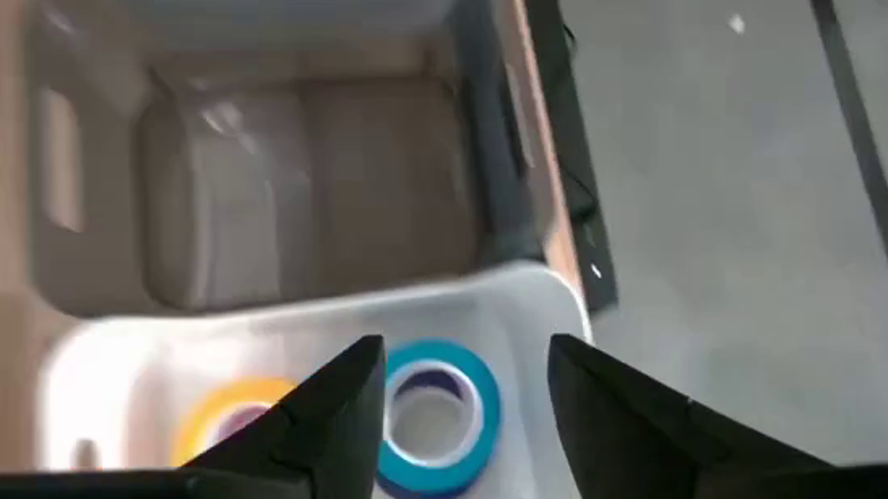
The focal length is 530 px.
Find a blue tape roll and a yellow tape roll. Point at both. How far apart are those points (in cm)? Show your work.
Blue tape roll: at (422, 483), depth: about 21.0 cm
Yellow tape roll: at (245, 394), depth: about 20.8 cm
Offset in the image plane: about 7.9 cm
Depth offset = 21.0 - 20.8 = 0.2 cm
Distance = sqrt(offset in the image plane^2 + depth offset^2) = sqrt(7.9^2 + 0.2^2) = 7.9 cm
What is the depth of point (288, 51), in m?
0.286
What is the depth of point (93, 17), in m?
0.213
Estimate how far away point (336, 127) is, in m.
0.285
